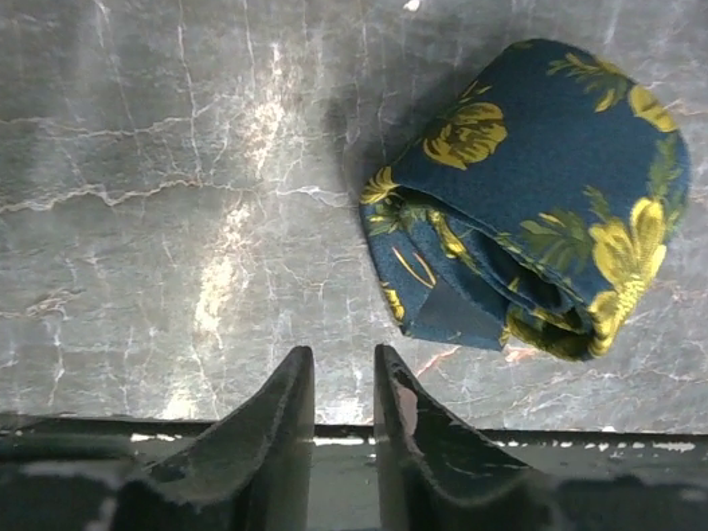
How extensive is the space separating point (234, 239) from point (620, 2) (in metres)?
0.16

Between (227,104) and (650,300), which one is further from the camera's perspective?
(650,300)

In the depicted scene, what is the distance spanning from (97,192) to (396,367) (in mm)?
103

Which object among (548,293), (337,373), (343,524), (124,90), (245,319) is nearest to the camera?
(124,90)

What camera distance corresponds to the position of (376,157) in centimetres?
19.7

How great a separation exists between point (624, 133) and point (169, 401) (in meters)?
0.17

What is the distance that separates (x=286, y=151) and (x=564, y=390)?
20.1 cm

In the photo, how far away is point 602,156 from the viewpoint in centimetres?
15.1

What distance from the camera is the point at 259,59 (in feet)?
0.55

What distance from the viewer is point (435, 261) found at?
0.672 ft

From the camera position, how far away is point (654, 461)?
1.228 feet

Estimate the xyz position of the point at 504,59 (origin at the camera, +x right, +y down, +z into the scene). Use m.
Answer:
(0.044, -0.060, 0.173)

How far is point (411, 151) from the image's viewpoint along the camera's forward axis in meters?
0.17

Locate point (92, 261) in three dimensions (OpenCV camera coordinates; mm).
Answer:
(-79, -1, 175)

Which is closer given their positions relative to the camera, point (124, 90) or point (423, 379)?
point (124, 90)

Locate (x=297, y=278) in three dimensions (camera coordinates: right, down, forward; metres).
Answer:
(-0.020, 0.005, 0.206)

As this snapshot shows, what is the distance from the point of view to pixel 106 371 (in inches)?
7.59

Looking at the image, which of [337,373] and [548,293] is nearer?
[548,293]

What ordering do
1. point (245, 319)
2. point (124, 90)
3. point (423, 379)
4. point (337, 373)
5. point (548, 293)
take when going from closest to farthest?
point (124, 90), point (548, 293), point (245, 319), point (337, 373), point (423, 379)

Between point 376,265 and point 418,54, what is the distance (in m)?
0.07

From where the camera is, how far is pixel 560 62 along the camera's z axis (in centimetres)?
16.3

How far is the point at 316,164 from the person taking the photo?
190 mm

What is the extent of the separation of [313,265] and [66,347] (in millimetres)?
85
